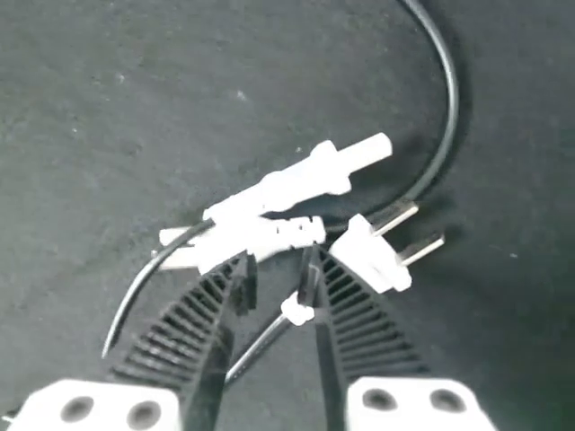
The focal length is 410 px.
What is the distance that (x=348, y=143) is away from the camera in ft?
0.442

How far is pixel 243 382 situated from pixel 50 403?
0.097m

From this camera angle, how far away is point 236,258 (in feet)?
0.381

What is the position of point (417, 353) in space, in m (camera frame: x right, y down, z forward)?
(0.029, 0.030, 0.087)

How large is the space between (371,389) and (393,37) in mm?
104

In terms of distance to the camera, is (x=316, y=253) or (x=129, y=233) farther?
(x=129, y=233)

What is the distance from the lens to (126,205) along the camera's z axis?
0.143 m

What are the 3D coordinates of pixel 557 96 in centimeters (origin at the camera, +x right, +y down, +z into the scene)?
(8.7, -3.6, 12.8)

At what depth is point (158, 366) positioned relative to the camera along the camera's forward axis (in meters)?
0.082

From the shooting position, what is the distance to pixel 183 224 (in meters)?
0.144

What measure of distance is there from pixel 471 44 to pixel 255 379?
13.9cm

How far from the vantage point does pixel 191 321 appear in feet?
0.306

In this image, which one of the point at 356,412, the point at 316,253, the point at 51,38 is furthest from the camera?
the point at 51,38

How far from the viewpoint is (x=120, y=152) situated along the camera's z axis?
14.0cm

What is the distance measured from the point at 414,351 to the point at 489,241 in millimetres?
70

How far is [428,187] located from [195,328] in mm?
90

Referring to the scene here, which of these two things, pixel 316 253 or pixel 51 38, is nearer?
pixel 316 253

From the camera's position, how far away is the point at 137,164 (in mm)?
140

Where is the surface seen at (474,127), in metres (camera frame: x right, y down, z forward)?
(0.063, -0.027, 0.134)

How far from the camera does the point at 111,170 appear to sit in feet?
0.464

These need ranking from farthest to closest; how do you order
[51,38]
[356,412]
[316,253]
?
[51,38] > [316,253] > [356,412]
